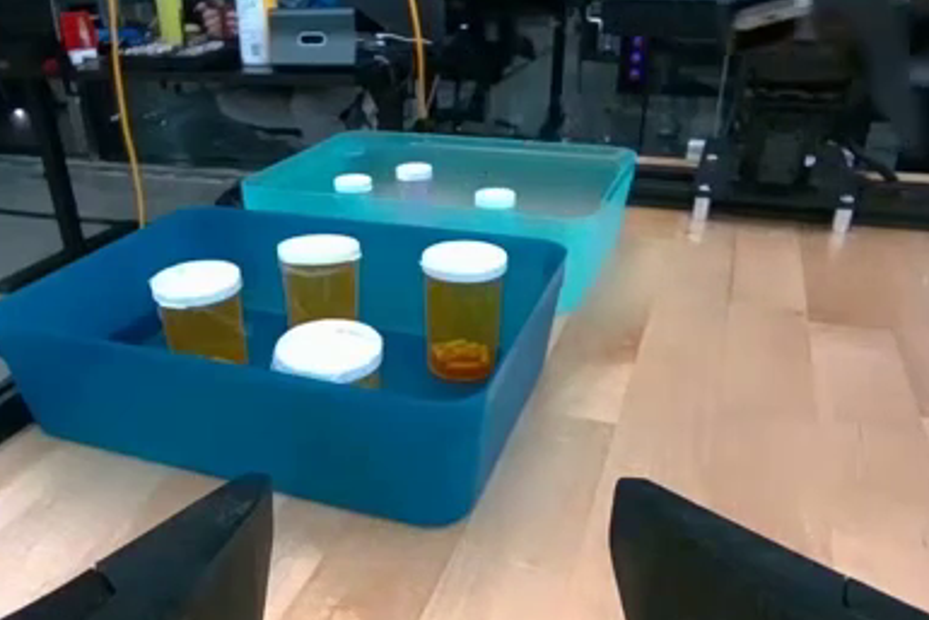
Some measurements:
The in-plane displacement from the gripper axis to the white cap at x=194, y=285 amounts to 10.2 cm to the left and 3.2 cm down.
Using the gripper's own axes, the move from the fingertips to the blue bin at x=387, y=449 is 0.6 cm to the left, 7.5 cm down and 18.5 cm forward.
